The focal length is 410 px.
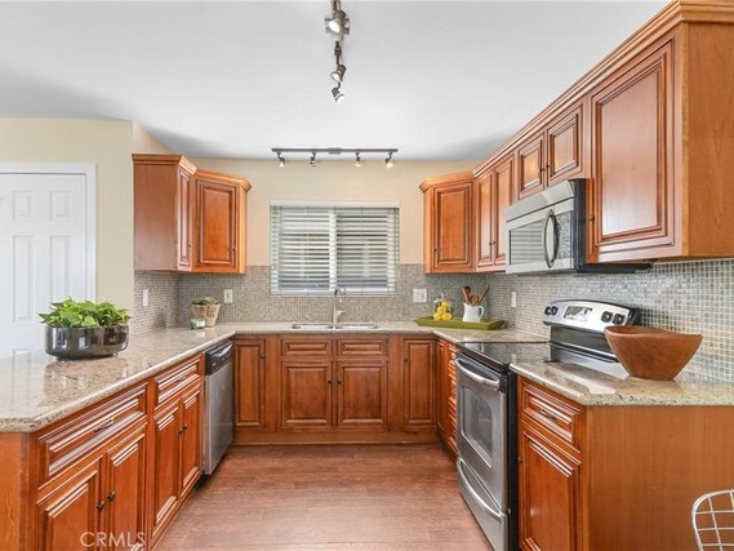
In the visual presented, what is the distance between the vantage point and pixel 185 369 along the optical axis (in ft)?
7.17

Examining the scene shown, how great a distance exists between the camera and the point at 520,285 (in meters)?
3.26

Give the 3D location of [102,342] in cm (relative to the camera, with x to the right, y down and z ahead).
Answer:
(-118, 30, 176)

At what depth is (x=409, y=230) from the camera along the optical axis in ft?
12.7

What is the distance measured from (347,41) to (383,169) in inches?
75.5

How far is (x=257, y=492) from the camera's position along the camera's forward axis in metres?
2.44

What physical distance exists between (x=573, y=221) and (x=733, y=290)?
602 millimetres

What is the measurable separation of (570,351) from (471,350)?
1.66 ft

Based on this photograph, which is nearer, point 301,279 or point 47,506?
point 47,506

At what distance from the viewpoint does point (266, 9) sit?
1.72m

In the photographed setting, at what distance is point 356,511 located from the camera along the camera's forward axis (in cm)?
224

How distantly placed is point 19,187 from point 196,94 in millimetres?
1520

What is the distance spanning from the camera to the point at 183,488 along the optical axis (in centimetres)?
217

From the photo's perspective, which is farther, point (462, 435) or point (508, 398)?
point (462, 435)

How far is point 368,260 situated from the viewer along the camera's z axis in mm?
3848

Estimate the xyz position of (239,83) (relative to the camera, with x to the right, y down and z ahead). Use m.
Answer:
(-0.74, -1.11, 2.33)

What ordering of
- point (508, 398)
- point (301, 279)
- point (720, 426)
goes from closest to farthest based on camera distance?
point (720, 426)
point (508, 398)
point (301, 279)

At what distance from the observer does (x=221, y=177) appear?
335 cm

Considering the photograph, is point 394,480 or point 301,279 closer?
point 394,480

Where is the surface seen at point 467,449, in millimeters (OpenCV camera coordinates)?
(557, 969, 2273)

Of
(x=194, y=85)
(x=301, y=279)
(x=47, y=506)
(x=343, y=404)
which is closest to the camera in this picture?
(x=47, y=506)

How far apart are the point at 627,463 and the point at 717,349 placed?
647mm

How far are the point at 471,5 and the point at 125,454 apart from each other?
2.28 metres
